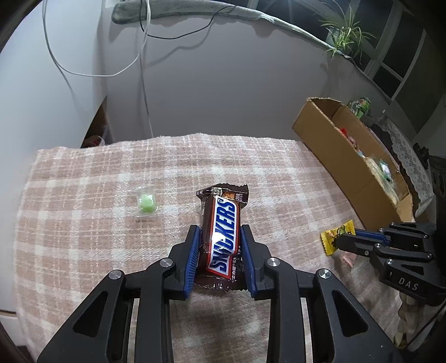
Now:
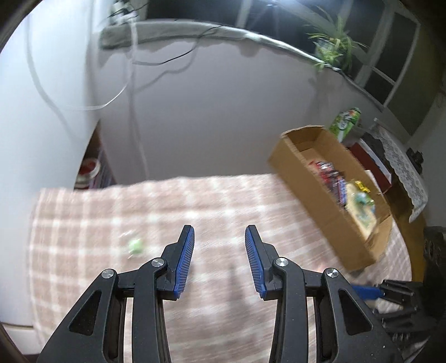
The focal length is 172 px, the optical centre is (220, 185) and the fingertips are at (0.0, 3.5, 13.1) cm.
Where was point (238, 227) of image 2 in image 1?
[270, 186]
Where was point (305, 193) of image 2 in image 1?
[332, 162]
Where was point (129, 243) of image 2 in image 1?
[138, 201]
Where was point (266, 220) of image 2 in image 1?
[297, 182]
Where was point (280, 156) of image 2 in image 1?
[306, 120]
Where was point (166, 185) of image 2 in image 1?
[187, 139]
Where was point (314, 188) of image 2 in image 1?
[347, 151]
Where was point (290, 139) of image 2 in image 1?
[315, 104]
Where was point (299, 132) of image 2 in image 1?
[321, 102]
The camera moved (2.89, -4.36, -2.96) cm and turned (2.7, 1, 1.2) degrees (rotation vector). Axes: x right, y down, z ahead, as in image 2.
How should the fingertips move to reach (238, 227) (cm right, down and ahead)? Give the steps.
Match in image 1: (270, 186)
Lens distortion: small
Without the rotation = (270, 186) rotated by (-2.7, -1, -1.2) degrees = (267, 193)
Parallax in y = 193 - 227 = -34 px
Pixels from centre = 193 - 185 = 8 px
Depth = (focal length * move down - pixels from centre * move ahead) / parallax = (172 * (-4.36) - 8 * (-2.96)) / (-34) = (-749.92 - (-23.68)) / (-34) = -726.24 / (-34) = 21.4 cm
Right of the camera ≈ 2.4 cm
Down from the camera ≈ 5.3 cm
Offset = (right, down, depth) - fingertips = (2.4, 5.3, 21.4) - (0.0, 3.5, 13.1) = (2.4, 1.8, 8.3) cm
Would the fingertips close on that exact spot? no
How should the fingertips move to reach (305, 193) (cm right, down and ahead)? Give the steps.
Match in image 1: (332, 162)
Lens distortion: too large to triangulate
Depth ≈ 23.9 cm
Right of the camera ≈ 13.1 cm
Down from the camera ≈ 1.3 cm
Offset = (right, down, depth) - fingertips = (13.1, 1.3, 23.9) - (0.0, 3.5, 13.1) = (13.1, -2.2, 10.8) cm
Would the fingertips close on that exact spot? no
